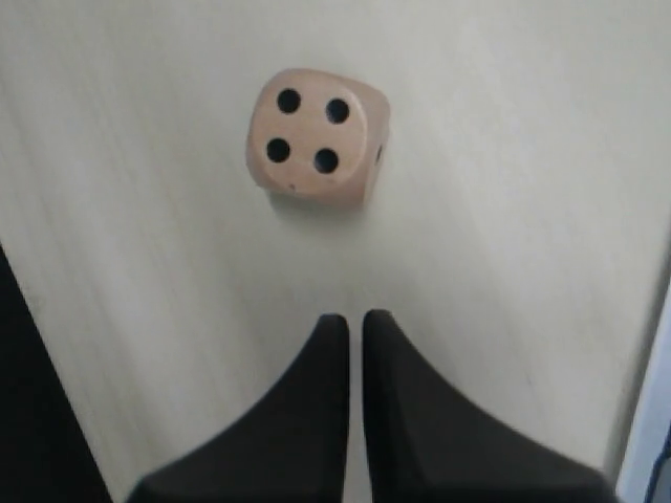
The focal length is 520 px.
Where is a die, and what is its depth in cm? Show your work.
Location: (318, 135)
Endpoints: (302, 197), (331, 75)
Apparent span = √((331 - 302)² + (197 - 75)²) = 125 px
Actual span ≈ 3.2 cm
Depth = focal length × actual span / apparent span = 520 × 3.2 / 125 = 13.3 cm
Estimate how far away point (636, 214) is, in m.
0.15
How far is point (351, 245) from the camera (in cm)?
16.0
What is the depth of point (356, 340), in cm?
16.0
